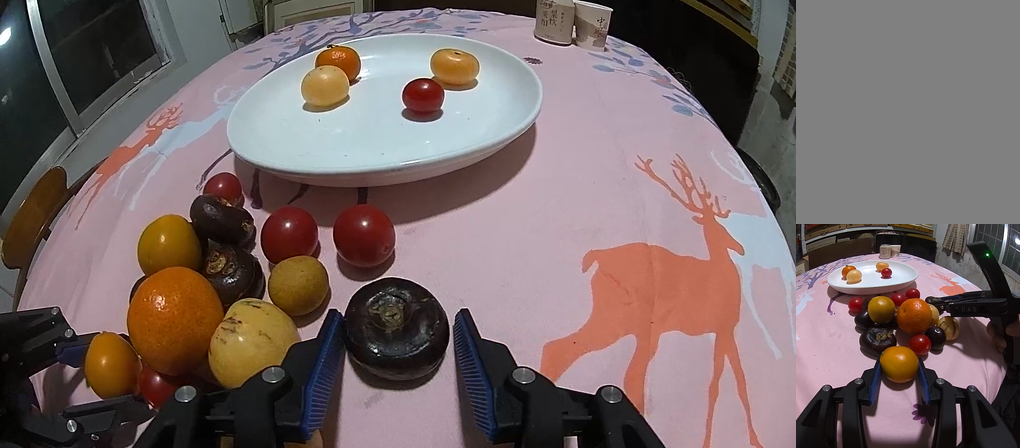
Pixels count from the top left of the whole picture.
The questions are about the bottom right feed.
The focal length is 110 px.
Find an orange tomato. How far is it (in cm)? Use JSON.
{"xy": [899, 363], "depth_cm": 9.4}
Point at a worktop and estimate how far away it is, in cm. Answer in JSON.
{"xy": [811, 359], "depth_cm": 11.6}
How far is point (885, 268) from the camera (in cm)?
27.8
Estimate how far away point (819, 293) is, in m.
0.23
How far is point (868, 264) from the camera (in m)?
0.34
